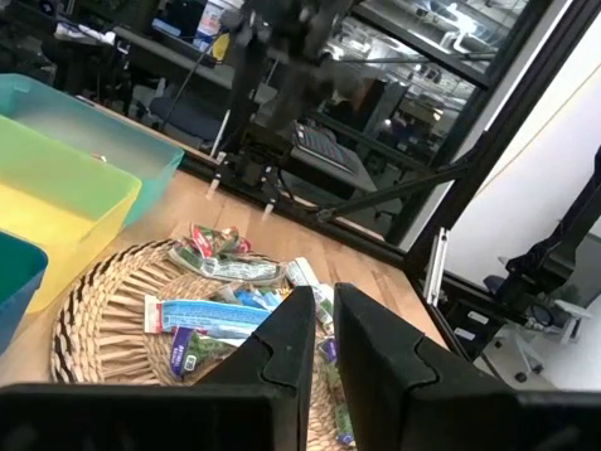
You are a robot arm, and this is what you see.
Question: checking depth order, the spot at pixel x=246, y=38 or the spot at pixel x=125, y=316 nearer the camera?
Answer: spot at pixel x=125, y=316

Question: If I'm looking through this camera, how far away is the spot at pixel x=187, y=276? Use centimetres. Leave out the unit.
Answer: 41.0

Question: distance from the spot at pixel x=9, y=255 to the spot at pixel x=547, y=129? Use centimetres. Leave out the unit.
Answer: 236.0

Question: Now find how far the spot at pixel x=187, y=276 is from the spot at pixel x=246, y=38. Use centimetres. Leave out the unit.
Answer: 27.2

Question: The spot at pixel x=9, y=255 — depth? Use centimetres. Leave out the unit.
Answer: 24.3

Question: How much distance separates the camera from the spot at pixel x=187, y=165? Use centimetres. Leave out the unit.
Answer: 73.6

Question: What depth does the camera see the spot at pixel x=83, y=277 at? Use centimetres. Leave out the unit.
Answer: 33.1

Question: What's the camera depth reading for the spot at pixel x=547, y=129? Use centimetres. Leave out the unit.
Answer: 207.9

